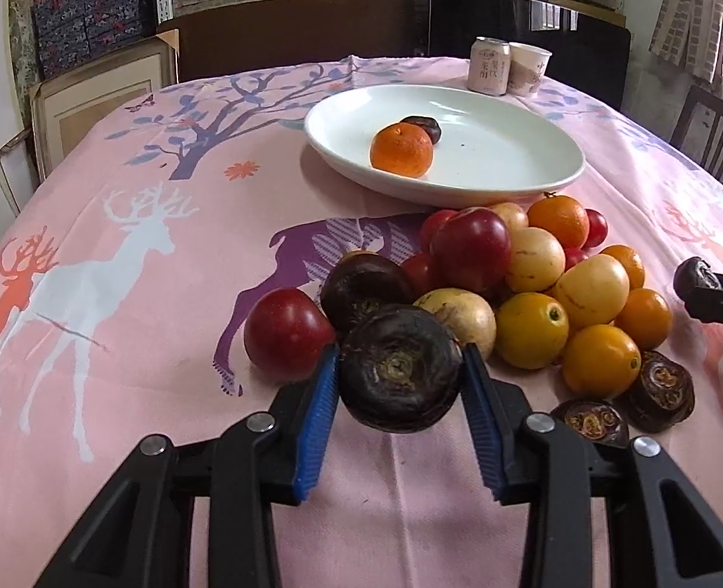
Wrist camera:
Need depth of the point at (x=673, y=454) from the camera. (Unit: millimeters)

Roughly 114 mm

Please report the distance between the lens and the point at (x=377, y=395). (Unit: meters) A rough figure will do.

Roughly 0.10 m

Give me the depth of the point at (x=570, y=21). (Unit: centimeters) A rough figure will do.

Roughly 94 cm

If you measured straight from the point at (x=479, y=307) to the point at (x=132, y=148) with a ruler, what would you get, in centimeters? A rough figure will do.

Roughly 43 cm

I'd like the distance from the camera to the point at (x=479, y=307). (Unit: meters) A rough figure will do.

Roughly 0.15 m

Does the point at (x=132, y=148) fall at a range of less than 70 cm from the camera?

Yes

